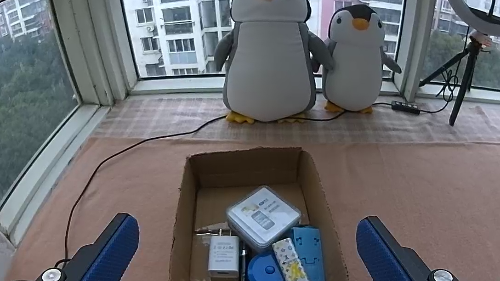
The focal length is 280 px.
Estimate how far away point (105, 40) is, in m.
0.553
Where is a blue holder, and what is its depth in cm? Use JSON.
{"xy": [309, 257], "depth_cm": 29.3}
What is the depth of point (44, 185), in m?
0.419
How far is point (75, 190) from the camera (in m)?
0.420
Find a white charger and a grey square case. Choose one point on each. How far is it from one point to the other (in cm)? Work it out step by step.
White charger: pixel (224, 257), depth: about 30.1 cm
Grey square case: pixel (262, 221), depth: about 32.0 cm
Offset across the image: about 5.9 cm
Depth offset = 32.0 - 30.1 = 1.9 cm
Distance = sqrt(offset across the image^2 + depth offset^2) = sqrt(5.9^2 + 1.9^2) = 6.2 cm
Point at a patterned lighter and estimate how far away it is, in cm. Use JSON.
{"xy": [294, 273], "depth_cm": 26.7}
